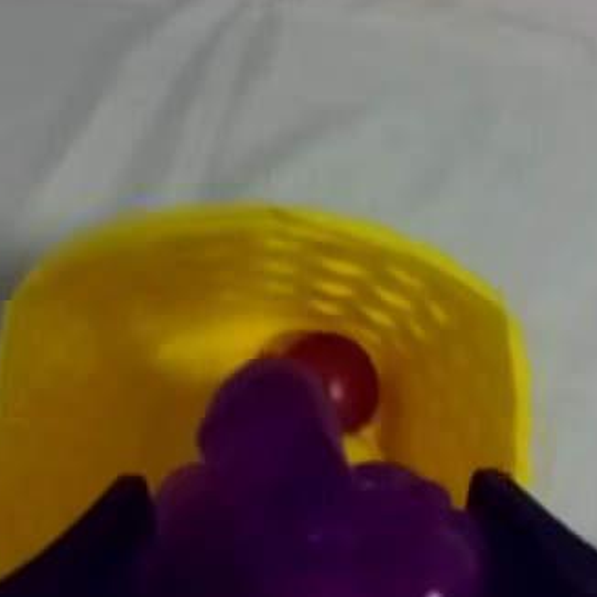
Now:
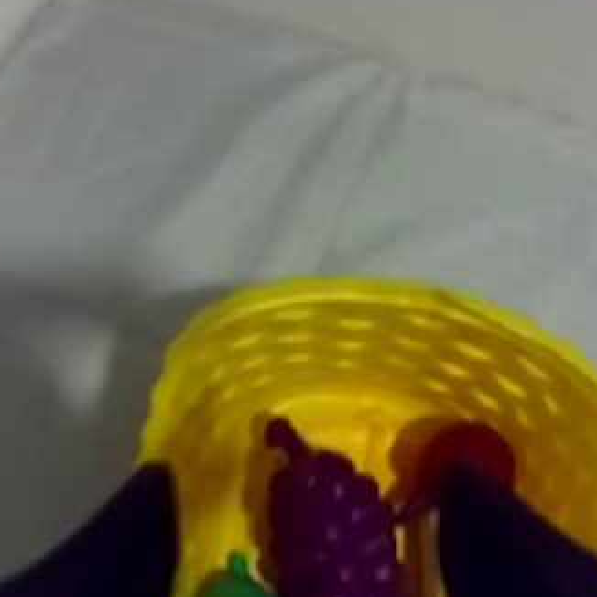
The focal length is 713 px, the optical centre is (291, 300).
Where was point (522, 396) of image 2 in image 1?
[410, 308]
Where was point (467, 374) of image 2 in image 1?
[349, 292]
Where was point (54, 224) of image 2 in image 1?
out of view
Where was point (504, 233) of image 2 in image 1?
[395, 135]
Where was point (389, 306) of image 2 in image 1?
[230, 232]
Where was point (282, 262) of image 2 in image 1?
[162, 201]
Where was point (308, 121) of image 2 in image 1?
[179, 54]
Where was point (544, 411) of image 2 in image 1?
[434, 321]
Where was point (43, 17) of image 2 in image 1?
out of view
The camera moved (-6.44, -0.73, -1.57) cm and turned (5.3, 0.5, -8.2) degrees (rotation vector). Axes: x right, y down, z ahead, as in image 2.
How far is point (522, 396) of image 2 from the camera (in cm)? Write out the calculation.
Match in image 1: (410, 308)
Lens distortion: too large to triangulate
Depth by eye: about 32.0 cm
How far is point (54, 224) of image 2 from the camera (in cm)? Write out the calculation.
Match in image 1: out of view, so can't triangulate
Depth by eye: about 41.3 cm
